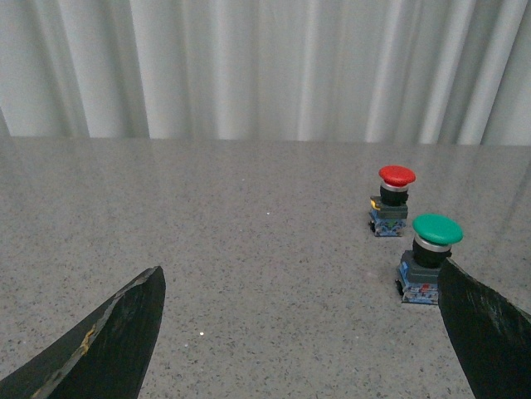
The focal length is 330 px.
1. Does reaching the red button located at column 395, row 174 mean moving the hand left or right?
right
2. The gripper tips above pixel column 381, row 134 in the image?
no
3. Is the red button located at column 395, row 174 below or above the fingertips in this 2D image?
above
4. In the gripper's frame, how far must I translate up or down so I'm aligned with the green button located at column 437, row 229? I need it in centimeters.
down 7.9 cm
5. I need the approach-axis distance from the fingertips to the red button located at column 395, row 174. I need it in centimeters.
24.5 cm
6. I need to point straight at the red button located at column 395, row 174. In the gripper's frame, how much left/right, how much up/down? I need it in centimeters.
right 13.1 cm, down 8.0 cm
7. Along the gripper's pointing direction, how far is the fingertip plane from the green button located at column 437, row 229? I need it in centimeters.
14.0 cm
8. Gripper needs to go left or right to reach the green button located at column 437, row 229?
right
